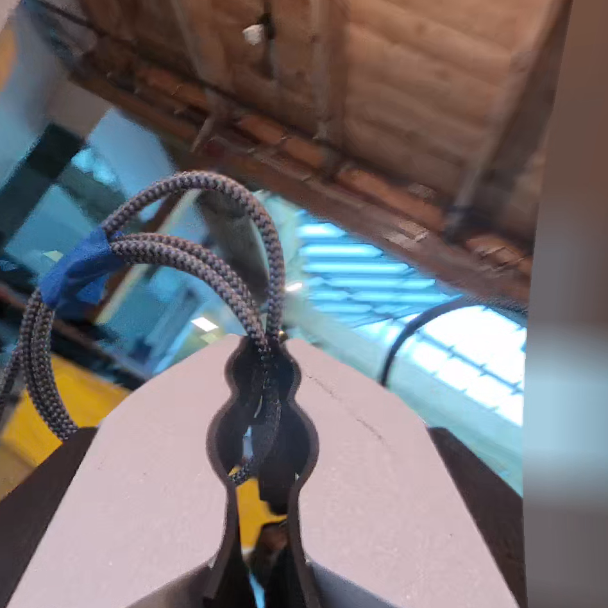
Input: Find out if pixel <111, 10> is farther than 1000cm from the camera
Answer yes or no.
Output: No
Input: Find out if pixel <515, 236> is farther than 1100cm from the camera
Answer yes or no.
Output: No
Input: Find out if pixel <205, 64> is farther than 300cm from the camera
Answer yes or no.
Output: Yes
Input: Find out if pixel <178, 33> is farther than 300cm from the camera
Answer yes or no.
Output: Yes
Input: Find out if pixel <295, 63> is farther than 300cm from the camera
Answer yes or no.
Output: Yes
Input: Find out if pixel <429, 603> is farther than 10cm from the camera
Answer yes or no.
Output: No
